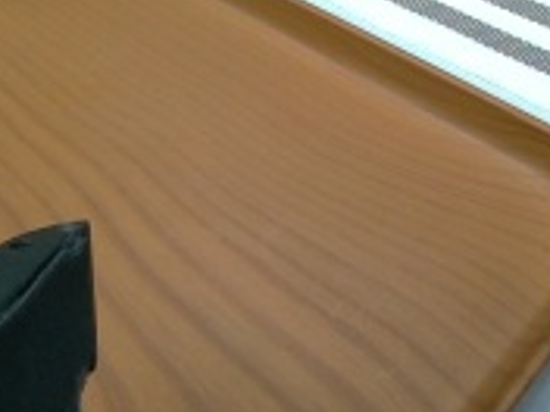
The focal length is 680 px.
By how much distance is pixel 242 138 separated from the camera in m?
0.196

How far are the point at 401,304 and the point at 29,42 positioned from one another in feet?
0.509

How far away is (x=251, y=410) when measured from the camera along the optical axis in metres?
0.145

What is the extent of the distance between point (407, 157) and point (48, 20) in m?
0.137

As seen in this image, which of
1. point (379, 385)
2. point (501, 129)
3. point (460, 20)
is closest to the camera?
point (379, 385)

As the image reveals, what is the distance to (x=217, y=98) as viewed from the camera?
209mm

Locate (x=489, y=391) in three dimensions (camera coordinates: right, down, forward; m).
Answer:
(0.046, 0.040, 0.144)

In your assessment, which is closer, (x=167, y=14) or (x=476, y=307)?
(x=476, y=307)

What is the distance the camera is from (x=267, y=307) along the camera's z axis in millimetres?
161

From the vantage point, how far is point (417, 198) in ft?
0.589

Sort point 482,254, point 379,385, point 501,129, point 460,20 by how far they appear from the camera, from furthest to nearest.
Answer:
point 460,20 → point 501,129 → point 482,254 → point 379,385

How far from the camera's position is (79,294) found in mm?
88

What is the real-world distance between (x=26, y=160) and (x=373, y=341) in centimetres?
11.1

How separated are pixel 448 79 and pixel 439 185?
1.31 inches

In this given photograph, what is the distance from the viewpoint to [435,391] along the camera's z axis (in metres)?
0.145

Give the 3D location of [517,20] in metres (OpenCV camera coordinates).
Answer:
(0.084, -0.065, 0.234)

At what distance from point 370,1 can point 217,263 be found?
0.125 m

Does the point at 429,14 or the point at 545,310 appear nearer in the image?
the point at 545,310

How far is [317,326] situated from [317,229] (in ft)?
0.092

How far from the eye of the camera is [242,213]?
0.179 m

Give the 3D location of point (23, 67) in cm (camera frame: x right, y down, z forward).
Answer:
(-8.2, -4.5, 22.4)

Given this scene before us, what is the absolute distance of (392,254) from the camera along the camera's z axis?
16.8cm

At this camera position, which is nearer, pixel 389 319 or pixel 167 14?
pixel 389 319
